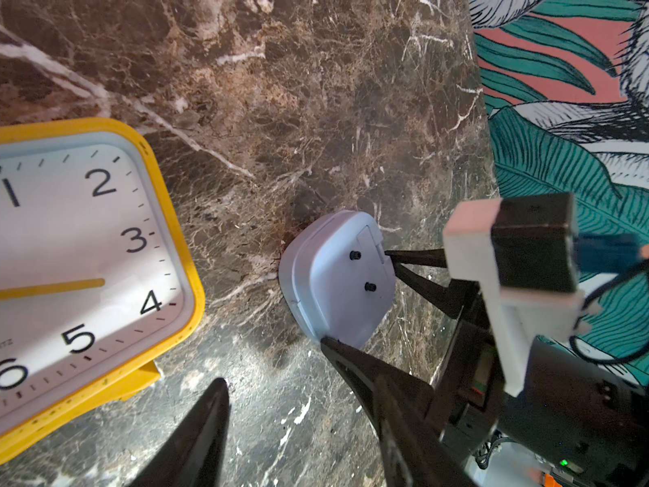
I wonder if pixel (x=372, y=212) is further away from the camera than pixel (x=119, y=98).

yes

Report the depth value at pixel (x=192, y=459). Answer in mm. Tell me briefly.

I'd estimate 65 mm.

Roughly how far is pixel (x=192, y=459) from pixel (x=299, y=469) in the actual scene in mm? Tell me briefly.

Approximately 201 mm.

